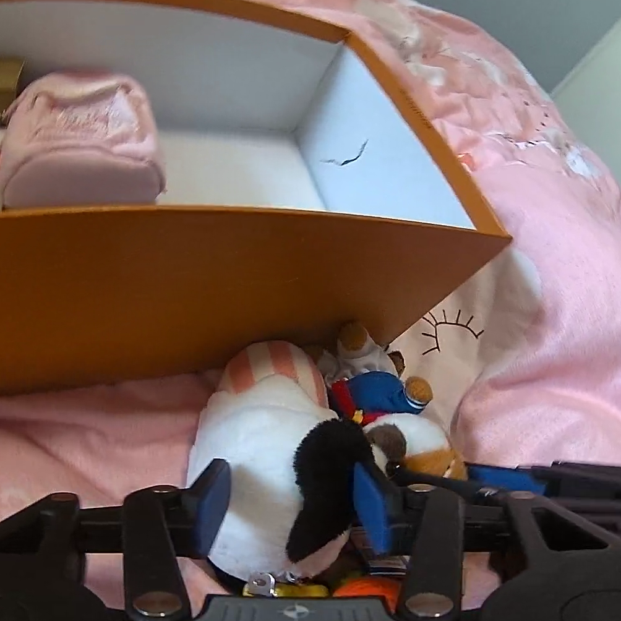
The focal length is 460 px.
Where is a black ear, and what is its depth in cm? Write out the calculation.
Location: (325, 458)
Edges: (301, 559), (344, 420)
Apparent size = sqrt((344 - 301)^2 + (559 - 420)^2) = 145 px
Real size ≈ 5.1 cm
Distance from the camera = focal length * real size / apparent size = 460 * 5.1 / 145 = 16.2 cm
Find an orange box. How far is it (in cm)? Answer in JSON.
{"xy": [360, 229], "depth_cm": 16.9}
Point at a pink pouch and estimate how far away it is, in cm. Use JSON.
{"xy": [78, 143], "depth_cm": 19.8}
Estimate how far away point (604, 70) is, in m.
1.685
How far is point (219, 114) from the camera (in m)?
0.333
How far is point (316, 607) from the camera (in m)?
0.060
